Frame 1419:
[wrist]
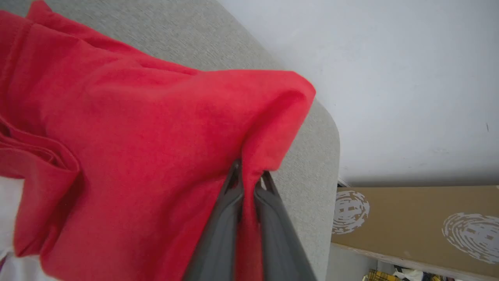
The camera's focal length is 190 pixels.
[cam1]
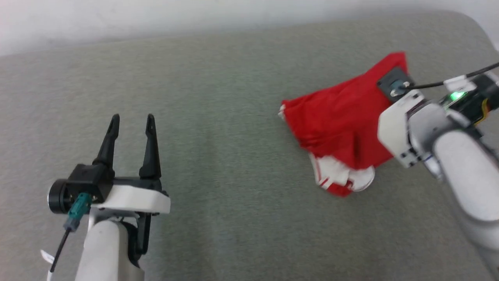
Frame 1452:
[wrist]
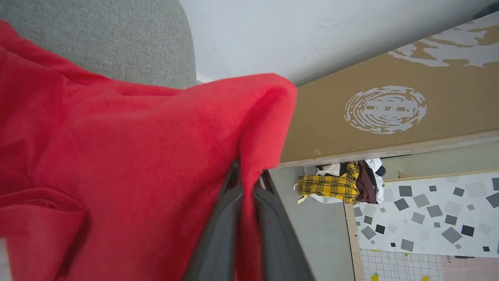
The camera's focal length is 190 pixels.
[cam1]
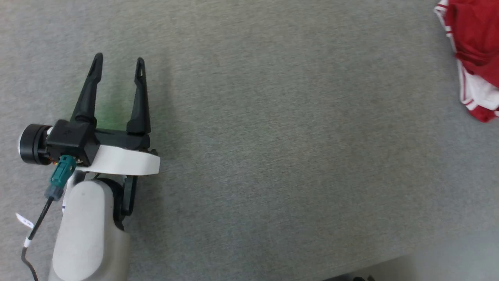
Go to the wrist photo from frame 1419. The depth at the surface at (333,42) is 38.4 centimeters.
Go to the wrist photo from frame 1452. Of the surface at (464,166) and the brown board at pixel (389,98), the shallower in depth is the brown board at pixel (389,98).
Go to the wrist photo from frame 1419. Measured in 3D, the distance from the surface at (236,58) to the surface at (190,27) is 7.0 centimeters.
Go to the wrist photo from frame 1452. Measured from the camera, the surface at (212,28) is 44.7 centimeters away.
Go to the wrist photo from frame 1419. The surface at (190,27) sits 23.7 centimeters from the camera.
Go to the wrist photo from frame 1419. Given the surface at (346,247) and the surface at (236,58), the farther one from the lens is the surface at (346,247).
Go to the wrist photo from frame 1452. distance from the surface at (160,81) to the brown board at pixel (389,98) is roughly 51.3 centimeters
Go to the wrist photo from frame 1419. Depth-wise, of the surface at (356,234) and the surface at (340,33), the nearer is the surface at (340,33).
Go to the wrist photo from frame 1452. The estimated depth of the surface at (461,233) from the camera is 121.8 centimeters.
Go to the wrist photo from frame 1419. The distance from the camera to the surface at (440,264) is 52.1 centimeters.
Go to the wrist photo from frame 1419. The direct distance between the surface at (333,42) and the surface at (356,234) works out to 64.8 centimeters.
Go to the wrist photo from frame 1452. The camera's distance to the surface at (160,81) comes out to 21.0 centimeters.
